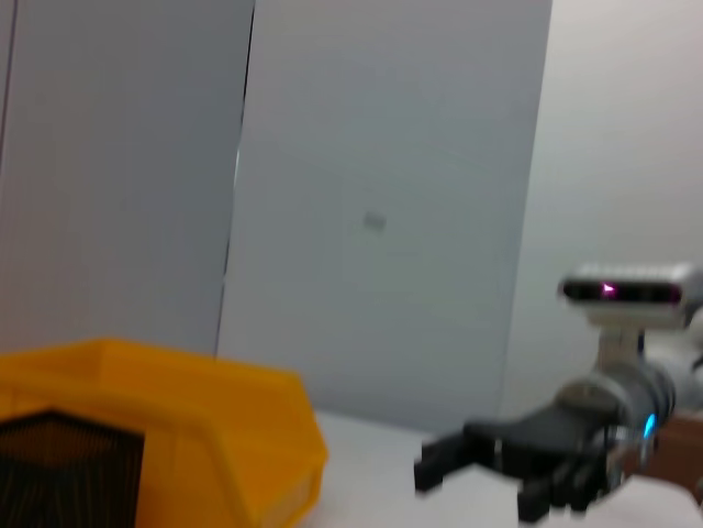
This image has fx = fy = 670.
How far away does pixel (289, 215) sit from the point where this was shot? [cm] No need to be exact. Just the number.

92

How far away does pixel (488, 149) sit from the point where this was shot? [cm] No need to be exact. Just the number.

91

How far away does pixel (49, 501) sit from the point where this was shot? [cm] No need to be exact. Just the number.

32

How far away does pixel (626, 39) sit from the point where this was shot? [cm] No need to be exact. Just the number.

242

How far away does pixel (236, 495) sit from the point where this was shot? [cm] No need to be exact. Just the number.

40

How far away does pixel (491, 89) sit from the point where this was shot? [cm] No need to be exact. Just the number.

91

